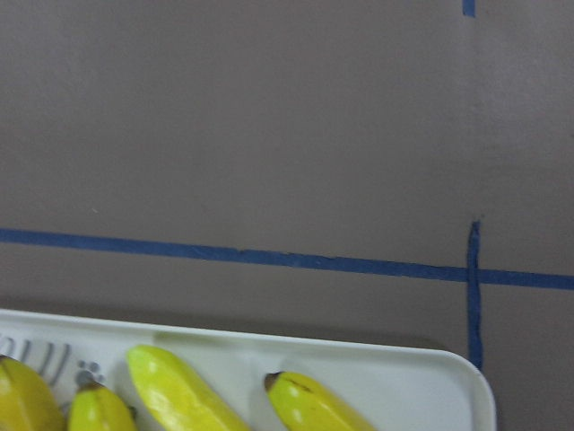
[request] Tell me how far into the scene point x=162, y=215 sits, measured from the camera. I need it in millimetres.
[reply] Estimated at 305 mm.
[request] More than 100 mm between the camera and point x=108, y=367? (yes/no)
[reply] yes
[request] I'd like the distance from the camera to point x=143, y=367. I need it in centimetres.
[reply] It's roughly 25.8 cm from the lens.
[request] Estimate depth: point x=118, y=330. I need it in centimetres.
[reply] About 28.6 cm from the camera.
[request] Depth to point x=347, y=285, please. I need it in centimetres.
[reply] 29.3 cm or so.
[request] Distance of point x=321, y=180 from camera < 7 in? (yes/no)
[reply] no
